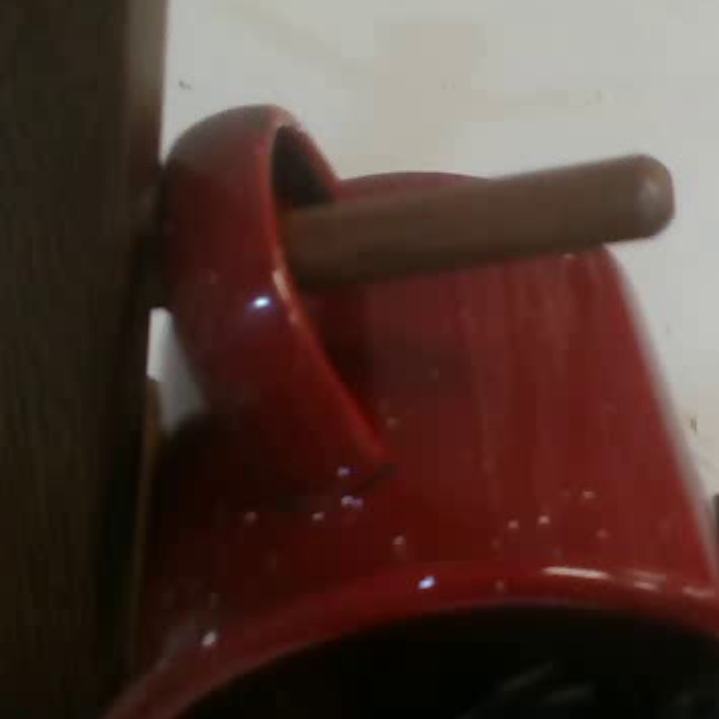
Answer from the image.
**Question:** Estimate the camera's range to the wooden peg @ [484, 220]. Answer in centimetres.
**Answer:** 13.7

